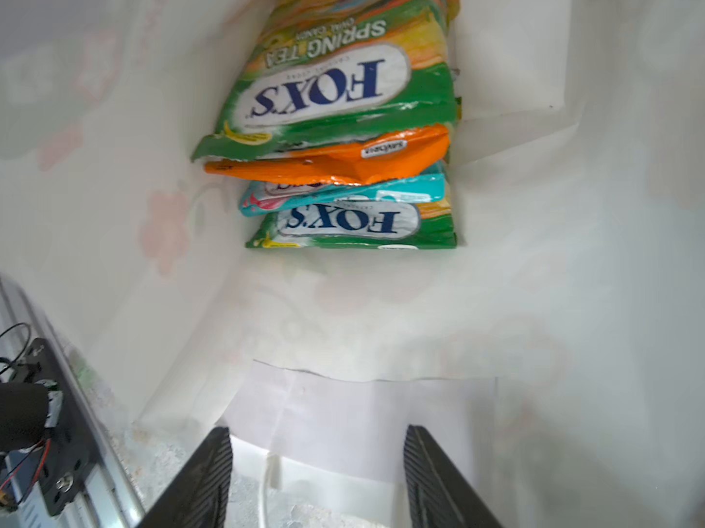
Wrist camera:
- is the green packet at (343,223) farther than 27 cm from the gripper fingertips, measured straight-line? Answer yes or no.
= No.
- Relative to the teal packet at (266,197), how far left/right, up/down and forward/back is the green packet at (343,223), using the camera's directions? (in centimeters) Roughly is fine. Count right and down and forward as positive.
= +5, +2, -1
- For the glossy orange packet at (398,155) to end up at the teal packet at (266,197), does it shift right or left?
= left
